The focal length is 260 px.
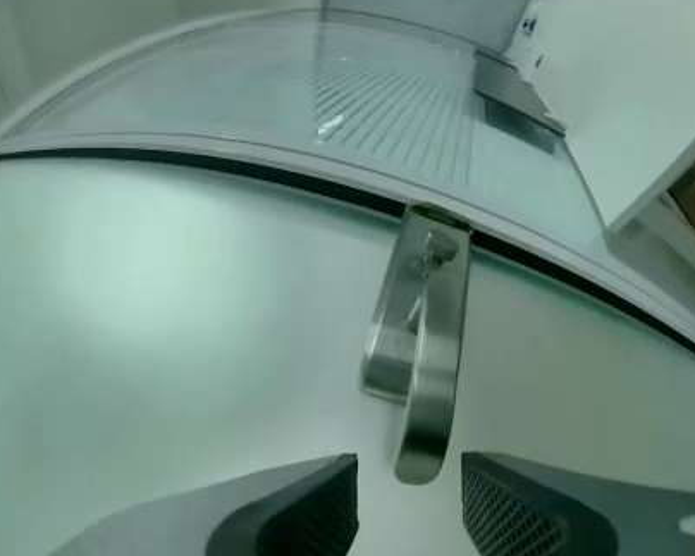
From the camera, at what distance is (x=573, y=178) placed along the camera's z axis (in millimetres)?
410

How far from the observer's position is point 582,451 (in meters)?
0.132

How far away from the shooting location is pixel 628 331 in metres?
0.219

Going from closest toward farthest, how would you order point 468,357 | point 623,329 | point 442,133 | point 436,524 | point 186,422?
point 436,524 < point 186,422 < point 468,357 < point 623,329 < point 442,133

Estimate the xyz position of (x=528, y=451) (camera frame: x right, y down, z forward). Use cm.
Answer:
(13.5, 13.0, 13.7)

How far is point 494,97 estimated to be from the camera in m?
0.450

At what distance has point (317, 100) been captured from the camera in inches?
16.28

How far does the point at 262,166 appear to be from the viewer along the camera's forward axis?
278mm

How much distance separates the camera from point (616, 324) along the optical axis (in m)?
0.222

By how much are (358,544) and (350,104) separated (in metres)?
0.550

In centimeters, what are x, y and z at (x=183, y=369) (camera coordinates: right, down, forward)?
(-11.6, 5.8, 16.4)

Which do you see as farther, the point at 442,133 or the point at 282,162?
the point at 442,133

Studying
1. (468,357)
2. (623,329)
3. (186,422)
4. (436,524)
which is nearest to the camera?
(436,524)

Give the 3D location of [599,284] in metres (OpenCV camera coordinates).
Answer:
(0.297, -0.007, 0.224)

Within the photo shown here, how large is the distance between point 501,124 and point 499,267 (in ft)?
1.526

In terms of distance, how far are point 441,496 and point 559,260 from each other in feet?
0.868

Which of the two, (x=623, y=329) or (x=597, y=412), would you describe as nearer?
(x=597, y=412)

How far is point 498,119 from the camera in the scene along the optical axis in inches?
20.30

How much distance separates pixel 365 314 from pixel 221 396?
0.392ft

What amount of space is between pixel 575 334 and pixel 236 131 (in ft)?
1.501

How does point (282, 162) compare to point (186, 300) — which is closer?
point (186, 300)

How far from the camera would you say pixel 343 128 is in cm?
35.6

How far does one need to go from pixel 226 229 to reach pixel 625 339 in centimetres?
47.9
